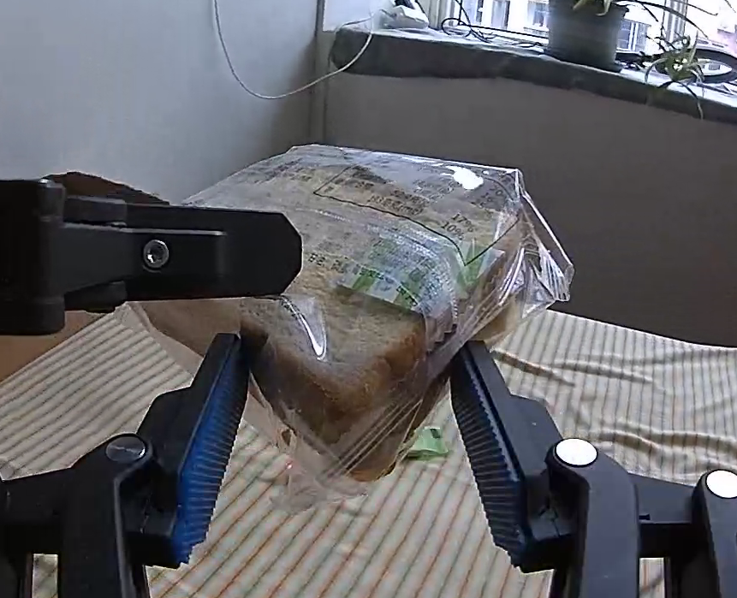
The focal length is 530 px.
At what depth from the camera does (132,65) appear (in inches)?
19.52

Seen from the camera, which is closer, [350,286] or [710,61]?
[350,286]

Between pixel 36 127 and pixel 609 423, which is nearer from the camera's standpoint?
pixel 609 423

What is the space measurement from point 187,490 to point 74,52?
507mm

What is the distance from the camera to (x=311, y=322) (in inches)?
3.95

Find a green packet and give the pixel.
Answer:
(431, 443)

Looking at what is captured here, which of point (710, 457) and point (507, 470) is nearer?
point (507, 470)

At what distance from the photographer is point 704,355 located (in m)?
0.383

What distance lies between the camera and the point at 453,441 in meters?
0.302

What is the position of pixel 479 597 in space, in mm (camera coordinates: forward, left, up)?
(212, -51, -140)

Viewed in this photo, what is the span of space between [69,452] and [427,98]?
721 millimetres

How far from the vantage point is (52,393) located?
0.283 meters

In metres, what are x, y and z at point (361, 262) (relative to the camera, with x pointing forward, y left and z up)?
(0.109, 0.001, 0.008)

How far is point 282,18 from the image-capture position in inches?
28.23

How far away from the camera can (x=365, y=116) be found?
33.22 inches

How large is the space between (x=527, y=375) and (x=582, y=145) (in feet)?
1.642

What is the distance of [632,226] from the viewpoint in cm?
73.7
